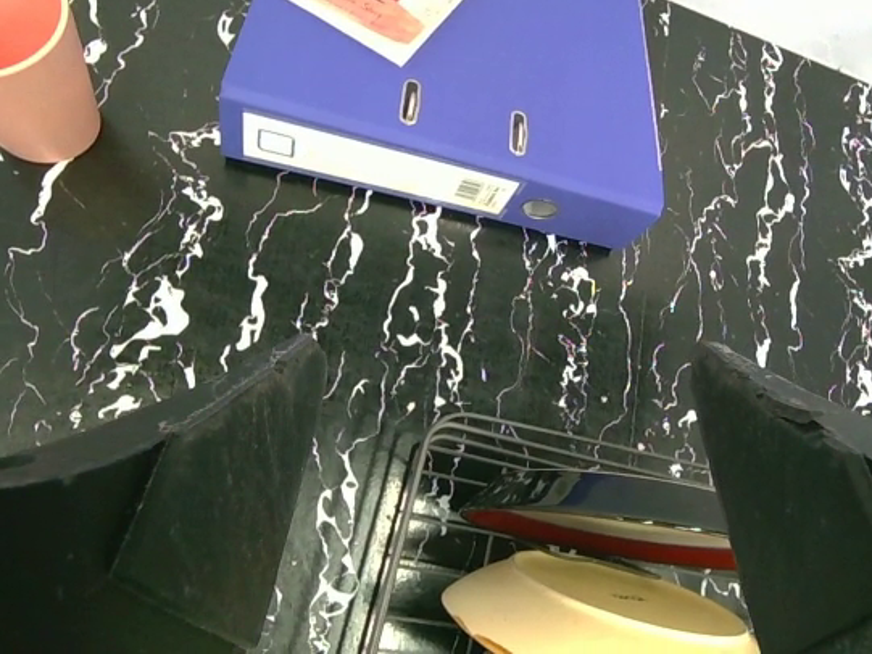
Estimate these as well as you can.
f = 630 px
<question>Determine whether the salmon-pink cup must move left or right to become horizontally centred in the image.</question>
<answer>right</answer>
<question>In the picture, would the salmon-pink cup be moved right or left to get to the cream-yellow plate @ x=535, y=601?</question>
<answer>right</answer>
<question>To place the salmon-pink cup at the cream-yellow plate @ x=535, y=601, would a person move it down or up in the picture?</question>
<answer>down</answer>
